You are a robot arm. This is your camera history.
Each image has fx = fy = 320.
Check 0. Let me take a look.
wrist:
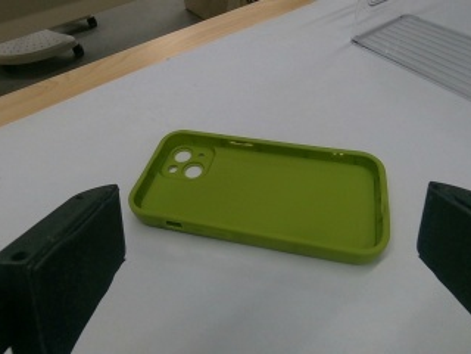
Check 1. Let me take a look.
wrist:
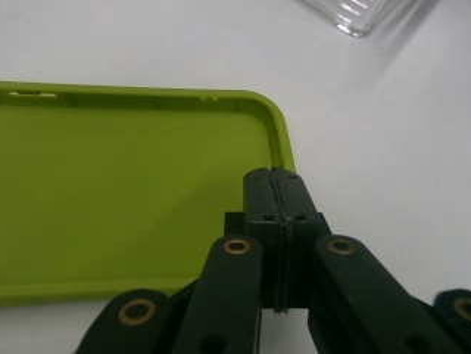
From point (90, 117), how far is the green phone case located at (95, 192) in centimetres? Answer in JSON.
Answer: {"result_cm": 3.2}
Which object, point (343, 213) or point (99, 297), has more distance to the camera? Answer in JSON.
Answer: {"result": "point (343, 213)"}
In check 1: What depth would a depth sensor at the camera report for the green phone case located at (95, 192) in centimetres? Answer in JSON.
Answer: {"result_cm": 10.8}
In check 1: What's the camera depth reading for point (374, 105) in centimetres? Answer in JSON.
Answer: {"result_cm": 15.3}
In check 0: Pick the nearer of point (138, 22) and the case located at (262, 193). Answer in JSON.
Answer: {"result": "case located at (262, 193)"}
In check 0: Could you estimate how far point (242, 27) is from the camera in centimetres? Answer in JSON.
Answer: {"result_cm": 40.7}
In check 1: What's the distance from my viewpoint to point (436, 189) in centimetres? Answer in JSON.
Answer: {"result_cm": 13.6}
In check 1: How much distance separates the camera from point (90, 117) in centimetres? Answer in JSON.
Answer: {"result_cm": 12.2}
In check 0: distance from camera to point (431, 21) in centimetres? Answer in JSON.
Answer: {"result_cm": 34.4}
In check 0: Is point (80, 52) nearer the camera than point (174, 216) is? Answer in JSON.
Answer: {"result": false}
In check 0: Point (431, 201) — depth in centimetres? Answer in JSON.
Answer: {"result_cm": 8.6}
